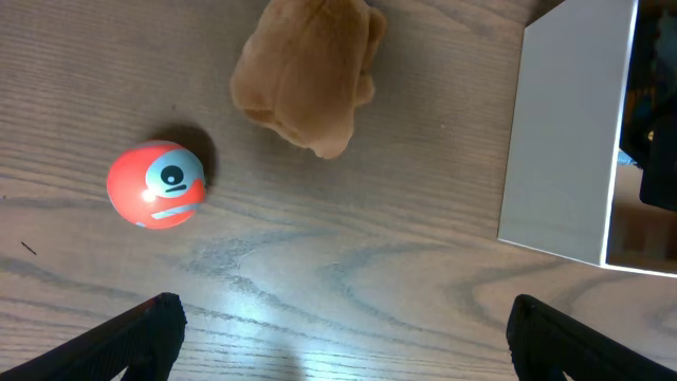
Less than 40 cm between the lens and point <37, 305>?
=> yes
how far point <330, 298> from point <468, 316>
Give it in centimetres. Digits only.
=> 12.2
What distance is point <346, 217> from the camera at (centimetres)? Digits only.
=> 28.0
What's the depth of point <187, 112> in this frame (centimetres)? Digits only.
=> 26.1
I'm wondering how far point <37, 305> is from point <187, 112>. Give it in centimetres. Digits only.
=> 17.9
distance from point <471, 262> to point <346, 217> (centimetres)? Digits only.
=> 11.6
